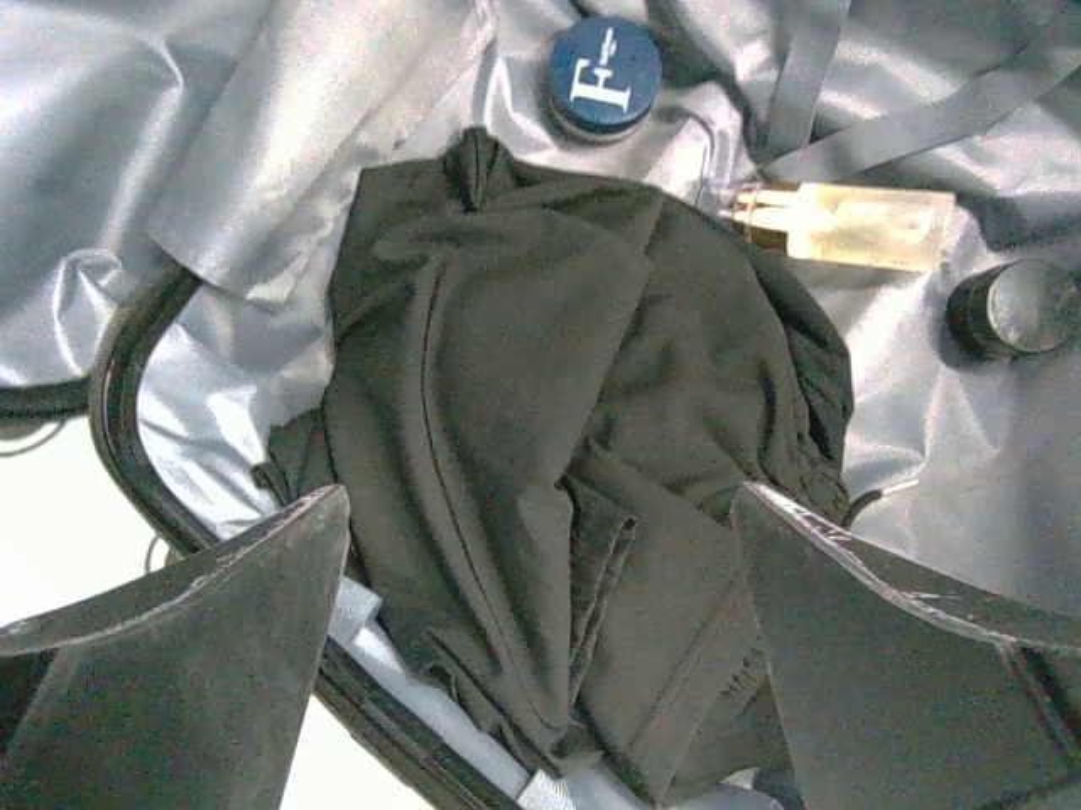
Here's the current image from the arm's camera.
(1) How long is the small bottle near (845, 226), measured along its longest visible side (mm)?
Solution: ~105 millimetres
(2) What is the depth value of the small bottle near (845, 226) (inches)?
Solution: ~12.8 inches
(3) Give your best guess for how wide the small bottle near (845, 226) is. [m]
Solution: ~0.038 metres
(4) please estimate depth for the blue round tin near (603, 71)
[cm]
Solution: ~36.7 centimetres
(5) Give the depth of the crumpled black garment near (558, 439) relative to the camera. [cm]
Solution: ~27.8 centimetres
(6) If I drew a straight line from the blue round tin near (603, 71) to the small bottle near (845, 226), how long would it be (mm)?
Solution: ~158 millimetres
